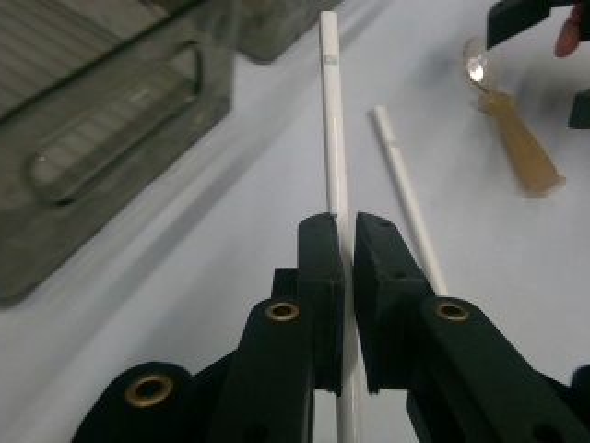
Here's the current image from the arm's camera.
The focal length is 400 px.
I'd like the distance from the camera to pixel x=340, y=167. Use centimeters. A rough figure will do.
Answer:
In camera coordinates, pixel x=340, y=167 has a depth of 12 centimeters.
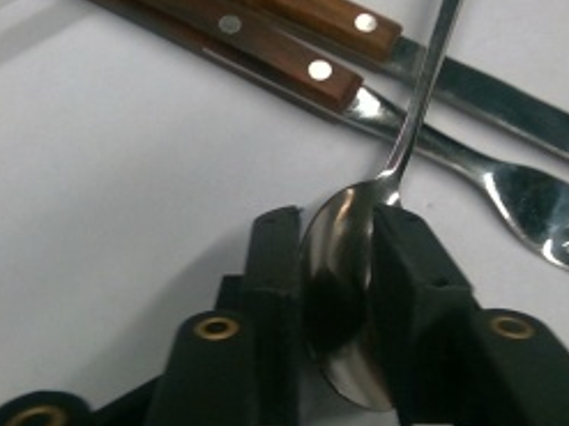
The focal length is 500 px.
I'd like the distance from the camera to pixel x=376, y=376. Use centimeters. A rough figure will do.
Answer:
In camera coordinates, pixel x=376, y=376 has a depth of 9 centimeters.
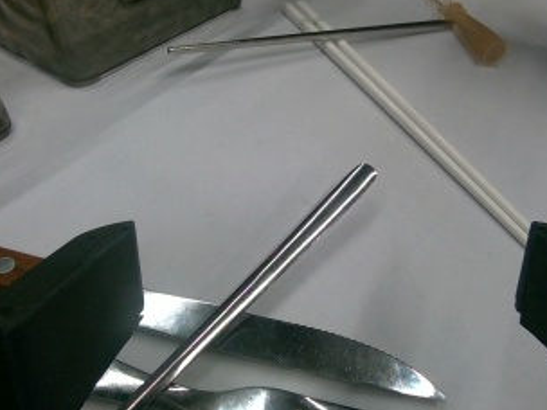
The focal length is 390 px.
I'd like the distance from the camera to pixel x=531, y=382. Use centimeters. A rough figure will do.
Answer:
In camera coordinates, pixel x=531, y=382 has a depth of 13 centimeters.
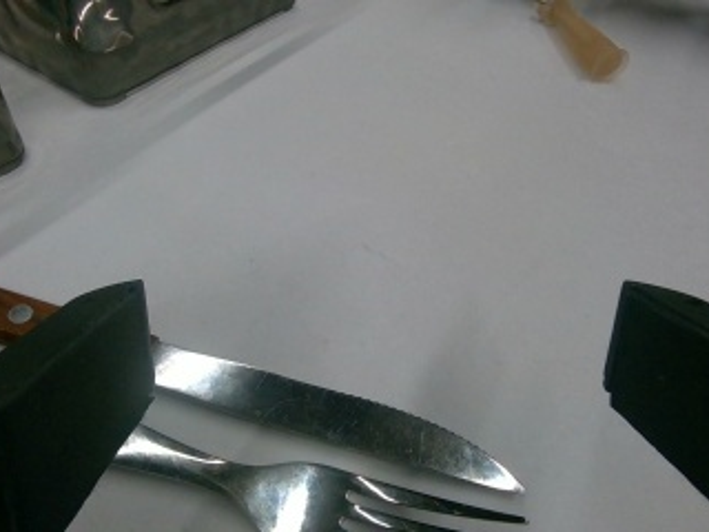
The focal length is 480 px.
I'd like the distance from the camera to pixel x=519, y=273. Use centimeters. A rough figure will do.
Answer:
In camera coordinates, pixel x=519, y=273 has a depth of 18 centimeters.
